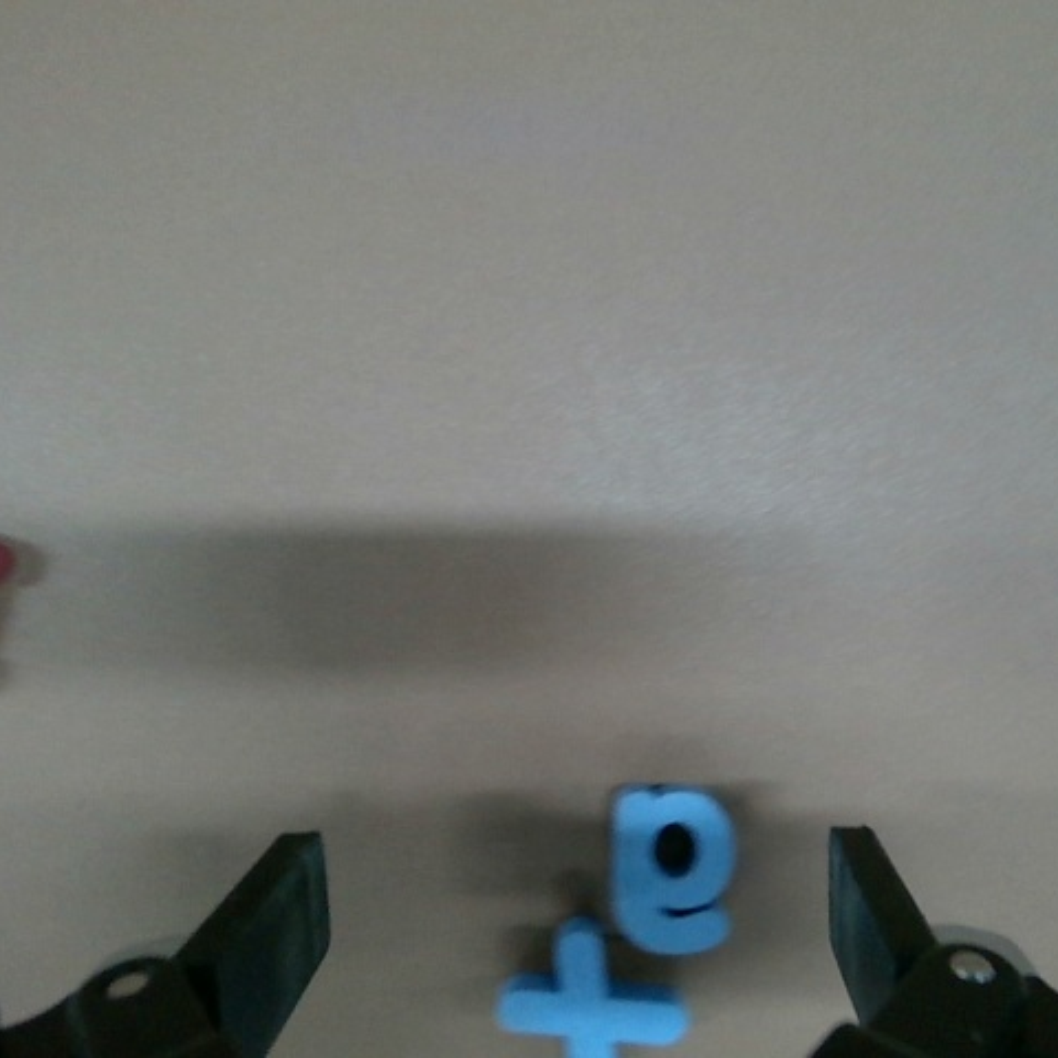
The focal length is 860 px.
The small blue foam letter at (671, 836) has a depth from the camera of 18 centimetres.
